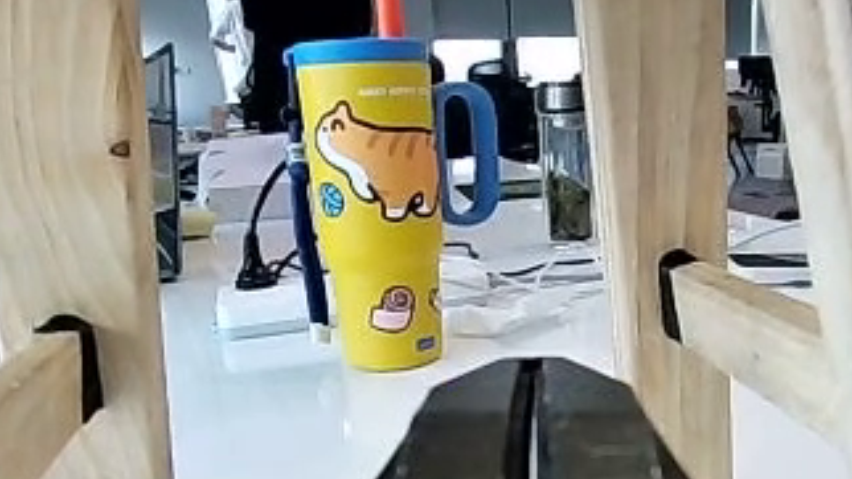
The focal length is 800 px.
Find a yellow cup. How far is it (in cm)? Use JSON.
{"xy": [374, 109], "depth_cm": 48.2}
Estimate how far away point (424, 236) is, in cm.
51.8
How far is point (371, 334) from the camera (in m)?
0.524
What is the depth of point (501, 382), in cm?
9.3
